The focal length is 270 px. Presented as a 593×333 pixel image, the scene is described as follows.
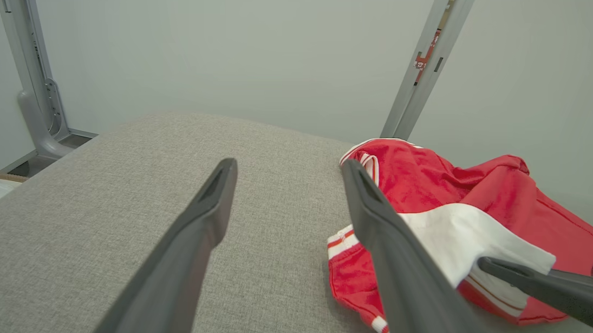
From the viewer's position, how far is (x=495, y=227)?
0.650 feet

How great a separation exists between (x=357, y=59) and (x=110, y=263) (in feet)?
2.063

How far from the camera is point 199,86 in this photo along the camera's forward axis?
708mm

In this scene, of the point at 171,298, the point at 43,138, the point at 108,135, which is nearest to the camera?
the point at 171,298

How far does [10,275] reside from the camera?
0.584ft

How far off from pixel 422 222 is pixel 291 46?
0.543m

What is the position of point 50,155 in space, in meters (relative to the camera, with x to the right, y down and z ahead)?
(-0.712, -0.031, 0.706)

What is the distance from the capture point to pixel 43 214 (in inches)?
8.87

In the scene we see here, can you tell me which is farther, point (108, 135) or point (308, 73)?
point (308, 73)

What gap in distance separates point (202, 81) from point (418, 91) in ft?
1.870

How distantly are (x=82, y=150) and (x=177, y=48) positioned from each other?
439 millimetres

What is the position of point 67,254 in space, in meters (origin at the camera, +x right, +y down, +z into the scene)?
(-0.183, 0.071, 0.199)

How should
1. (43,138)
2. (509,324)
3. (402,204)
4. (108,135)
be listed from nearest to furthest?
(509,324) → (402,204) → (108,135) → (43,138)

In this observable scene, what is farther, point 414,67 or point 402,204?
point 414,67

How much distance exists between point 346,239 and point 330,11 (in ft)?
1.808

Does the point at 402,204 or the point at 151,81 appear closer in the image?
the point at 402,204

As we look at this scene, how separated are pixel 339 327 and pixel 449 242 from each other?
103 millimetres

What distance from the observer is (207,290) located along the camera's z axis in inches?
7.84

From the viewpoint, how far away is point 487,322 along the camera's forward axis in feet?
0.720

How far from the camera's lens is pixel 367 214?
0.264 ft

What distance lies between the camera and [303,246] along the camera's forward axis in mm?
247

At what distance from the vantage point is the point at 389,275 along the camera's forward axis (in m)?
0.070

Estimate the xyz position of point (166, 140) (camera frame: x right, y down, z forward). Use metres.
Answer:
(-0.179, -0.036, 0.352)
